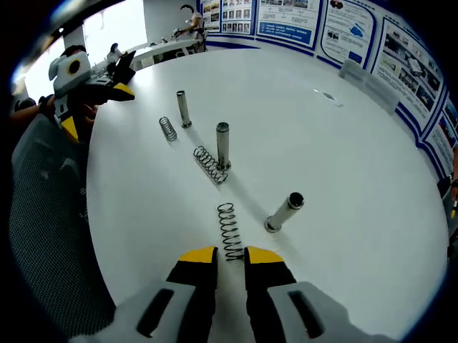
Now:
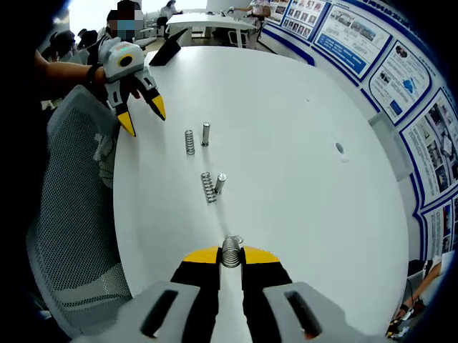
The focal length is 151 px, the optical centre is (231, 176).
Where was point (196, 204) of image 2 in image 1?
[200, 191]
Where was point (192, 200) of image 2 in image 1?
[192, 189]
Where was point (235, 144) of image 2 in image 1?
[222, 115]
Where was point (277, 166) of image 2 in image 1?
[280, 121]
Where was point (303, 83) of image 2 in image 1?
[264, 60]
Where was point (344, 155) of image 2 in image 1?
[335, 101]
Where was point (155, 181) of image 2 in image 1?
[136, 185]
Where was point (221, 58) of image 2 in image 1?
[176, 65]
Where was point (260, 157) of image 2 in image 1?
[257, 117]
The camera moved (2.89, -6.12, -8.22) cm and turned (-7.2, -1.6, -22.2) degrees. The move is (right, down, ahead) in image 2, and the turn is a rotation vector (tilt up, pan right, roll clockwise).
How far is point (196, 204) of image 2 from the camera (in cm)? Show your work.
Same point in image 1: (200, 191)
Lens distortion: small
With the camera's turn undone = (200, 191) rotated by (7.2, 1.6, 22.2) degrees = (205, 160)
Parallax in y = 160 - 204 = -44 px
Pixels from centre = 160 - 176 = -16 px
Depth = (focal length * move down - pixels from centre * move ahead) / parallax = (151 * (-6.12) - (-16) * (-8.22)) / (-44) = (-924.12 - 131.52) / (-44) = -1055.64 / (-44) = 24.0 cm
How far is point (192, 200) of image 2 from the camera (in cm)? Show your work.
Same point in image 1: (192, 189)
Lens distortion: small
With the camera's turn undone = (192, 189) rotated by (7.2, 1.6, 22.2) degrees = (198, 156)
Parallax in y = 156 - 200 = -44 px
Pixels from centre = 156 - 176 = -20 px
Depth = (focal length * move down - pixels from centre * move ahead) / parallax = (151 * (-6.12) - (-20) * (-8.22)) / (-44) = (-924.12 - 164.4) / (-44) = -1088.52 / (-44) = 24.7 cm
